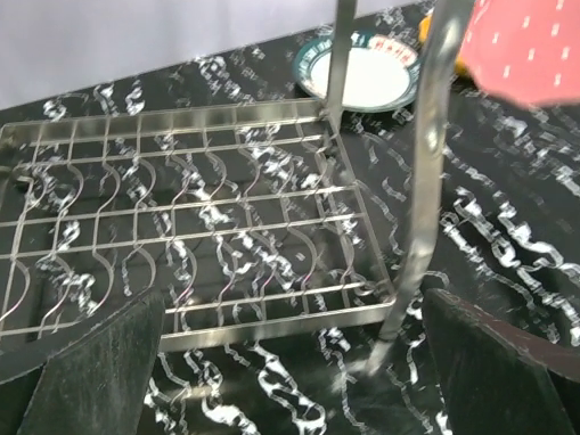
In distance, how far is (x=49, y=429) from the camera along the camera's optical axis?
0.257 feet

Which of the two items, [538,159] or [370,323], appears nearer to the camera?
[370,323]

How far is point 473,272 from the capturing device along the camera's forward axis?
47.6 cm

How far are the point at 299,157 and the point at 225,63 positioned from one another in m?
0.24

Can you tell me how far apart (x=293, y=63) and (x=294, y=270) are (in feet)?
1.18

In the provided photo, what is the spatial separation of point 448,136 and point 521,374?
581mm

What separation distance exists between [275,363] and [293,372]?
0.02 metres

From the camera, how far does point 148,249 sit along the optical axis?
490 mm

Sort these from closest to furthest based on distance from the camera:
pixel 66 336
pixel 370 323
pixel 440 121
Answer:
1. pixel 66 336
2. pixel 440 121
3. pixel 370 323

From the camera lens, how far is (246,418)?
0.38m

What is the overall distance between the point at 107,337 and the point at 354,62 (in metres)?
0.69

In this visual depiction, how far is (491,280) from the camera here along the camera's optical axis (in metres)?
0.47

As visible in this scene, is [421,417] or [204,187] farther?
[204,187]

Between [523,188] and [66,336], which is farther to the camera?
[523,188]

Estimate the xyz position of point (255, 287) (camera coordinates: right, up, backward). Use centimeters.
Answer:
(-3.5, -7.3, -46.2)

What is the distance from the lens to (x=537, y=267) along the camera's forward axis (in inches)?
18.96

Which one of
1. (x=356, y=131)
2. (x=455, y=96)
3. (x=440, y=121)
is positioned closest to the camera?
(x=440, y=121)

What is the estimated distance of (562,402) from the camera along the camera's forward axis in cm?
7.1

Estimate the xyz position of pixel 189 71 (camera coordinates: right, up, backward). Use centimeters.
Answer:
(-15.5, 22.6, -70.5)

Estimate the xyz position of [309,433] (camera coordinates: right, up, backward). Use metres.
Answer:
(0.017, -0.186, -0.371)

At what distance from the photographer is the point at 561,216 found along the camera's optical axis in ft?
1.74

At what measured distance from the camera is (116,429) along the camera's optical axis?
0.11m

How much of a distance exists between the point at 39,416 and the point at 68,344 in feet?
0.06
